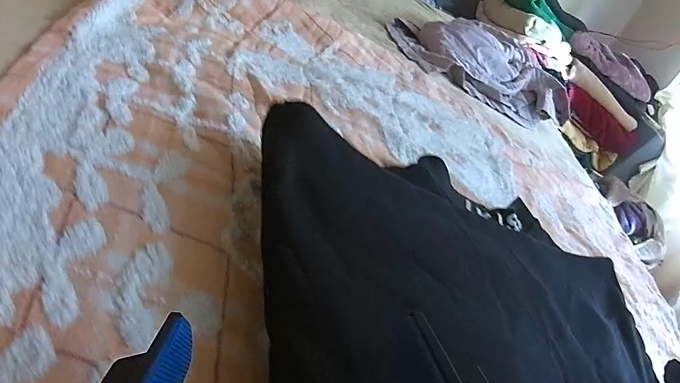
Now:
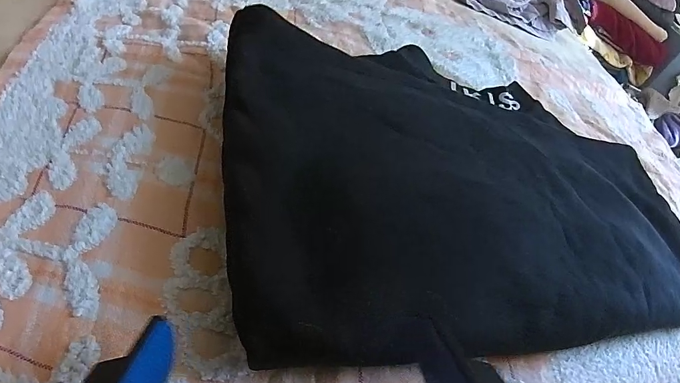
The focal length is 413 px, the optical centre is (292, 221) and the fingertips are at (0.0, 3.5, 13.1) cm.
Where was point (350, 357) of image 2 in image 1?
out of view
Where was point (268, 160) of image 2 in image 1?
[316, 318]
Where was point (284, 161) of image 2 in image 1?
[330, 318]
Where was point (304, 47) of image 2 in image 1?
[340, 157]
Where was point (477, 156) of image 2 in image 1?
[496, 301]
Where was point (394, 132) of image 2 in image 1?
[424, 272]
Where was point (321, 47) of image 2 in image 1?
[355, 158]
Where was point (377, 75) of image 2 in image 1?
[405, 195]
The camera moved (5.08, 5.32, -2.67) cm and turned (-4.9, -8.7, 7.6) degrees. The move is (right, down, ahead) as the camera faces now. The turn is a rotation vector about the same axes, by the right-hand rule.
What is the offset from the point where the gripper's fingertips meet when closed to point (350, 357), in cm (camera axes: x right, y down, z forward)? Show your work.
Match in image 1: out of view, so can't triangulate
Depth by eye ≈ 14.0 cm
Right of the camera ≈ 2.0 cm
Down from the camera ≈ 4.8 cm
From the fingertips = (right, down, depth) - fingertips = (2.0, 4.8, 14.0) - (0.0, 3.5, 13.1) = (2.0, 1.3, 0.9) cm
Would the fingertips close on that exact spot? maybe
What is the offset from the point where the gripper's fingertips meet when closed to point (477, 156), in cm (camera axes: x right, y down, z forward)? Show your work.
Match in image 1: (496, 301)
Lens distortion: too large to triangulate
Depth by eye ≈ 23.9 cm
Right of the camera ≈ 11.6 cm
Down from the camera ≈ -4.1 cm
From the fingertips = (right, down, depth) - fingertips = (11.6, -4.1, 23.9) - (0.0, 3.5, 13.1) = (11.6, -7.6, 10.8) cm
Would the fingertips close on that exact spot? no
